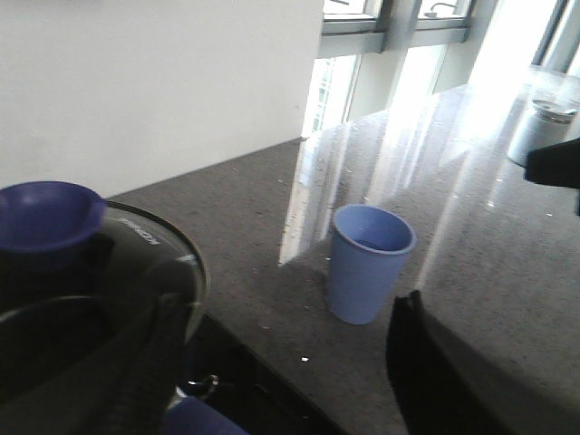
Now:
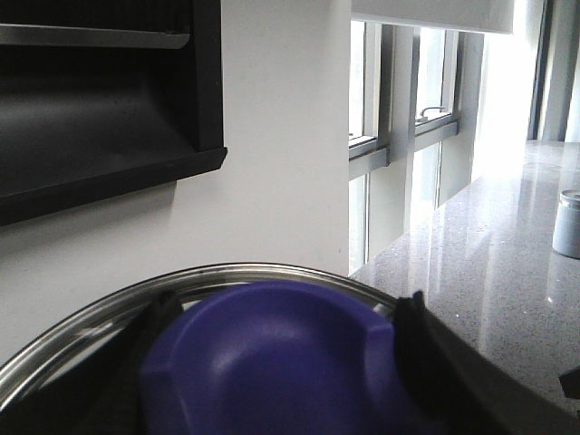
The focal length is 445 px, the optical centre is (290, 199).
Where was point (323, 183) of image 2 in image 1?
[293, 25]
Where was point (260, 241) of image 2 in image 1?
[210, 63]
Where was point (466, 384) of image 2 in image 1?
on the gripper
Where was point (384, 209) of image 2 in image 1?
[366, 100]
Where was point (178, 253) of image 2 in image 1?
[114, 40]
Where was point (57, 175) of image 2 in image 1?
out of view
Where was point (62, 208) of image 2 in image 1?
out of view
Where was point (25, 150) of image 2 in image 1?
out of view
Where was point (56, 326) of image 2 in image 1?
out of view
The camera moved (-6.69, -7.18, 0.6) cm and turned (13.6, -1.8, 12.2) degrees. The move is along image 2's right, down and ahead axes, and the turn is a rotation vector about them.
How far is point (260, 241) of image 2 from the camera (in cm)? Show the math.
In image 1: (210, 63)
Lens distortion: small
Without the rotation = (210, 63) rotated by (-13.6, 1.8, -12.2) degrees = (212, 190)
Disparity in y = 190 - 241 = -51 px
Pixels from centre = 190 - 199 = -9 px
Depth = (focal length × move down - pixels from centre × move ahead) / disparity = (445 × (-7.18) - (-9) × 0.6) / (-51) = (-3195.1 - (-5.4)) / (-51) = -3189.7 / (-51) = 62.5 cm
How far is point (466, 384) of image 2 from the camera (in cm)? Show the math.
In image 1: it moves with the camera, so can't triangulate
Depth ≈ 7.6 cm
